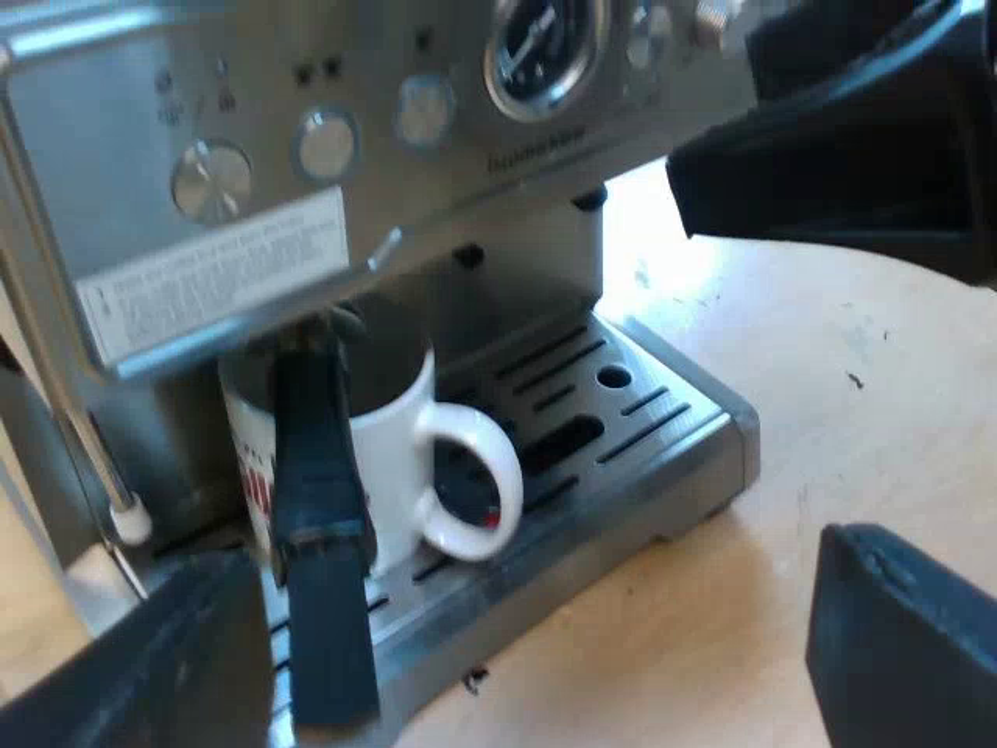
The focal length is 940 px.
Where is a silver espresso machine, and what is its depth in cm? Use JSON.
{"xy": [223, 170], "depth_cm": 21.6}
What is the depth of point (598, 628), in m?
0.46
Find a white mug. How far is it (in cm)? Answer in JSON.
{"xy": [396, 432], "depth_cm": 34.9}
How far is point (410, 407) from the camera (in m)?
0.35
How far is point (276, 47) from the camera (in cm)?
20.9
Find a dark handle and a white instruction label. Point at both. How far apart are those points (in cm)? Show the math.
Dark handle: pixel (323, 538), depth ~ 24.2 cm
White instruction label: pixel (212, 276), depth ~ 23.1 cm
Gap in the image plane ~ 7.0 cm
Depth gap = 24.2 - 23.1 = 1.1 cm
Straight-line distance = sqrt(gap in the image plane**2 + depth gap**2) = sqrt(7.0**2 + 1.1**2) = 7.1 cm
